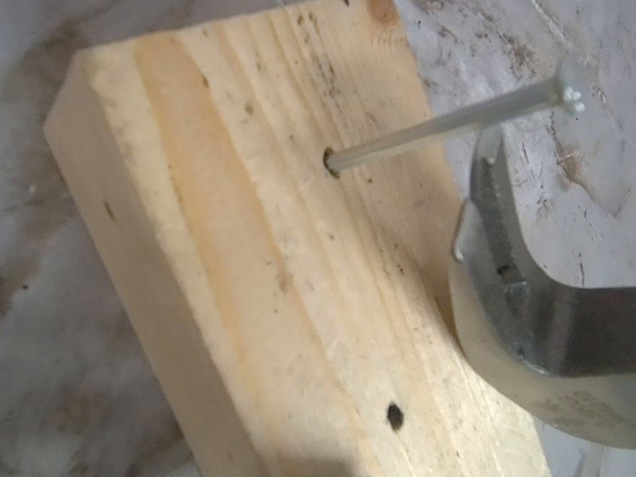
1. Please tell me the depth of the point at (432, 186) as seen from the camera.
a. 214 mm b. 119 mm c. 384 mm d. 688 mm
b
2. Please tell me the depth of the point at (315, 301) as seen from the camera.
a. 57 mm b. 94 mm
b
3. Please tell me the depth of the point at (634, 105) as seen from the camera.
a. 315 mm b. 87 mm c. 597 mm d. 166 mm
a
4. Please tell me the depth of the point at (309, 465) as seen from the camera.
a. 44 mm b. 89 mm c. 367 mm d. 180 mm
b
5. Please tell me the depth of the point at (345, 266) as seen from the camera.
a. 99 mm b. 139 mm
a
6. Please tell me the depth of the point at (259, 396) as seen from the camera.
a. 171 mm b. 84 mm
b
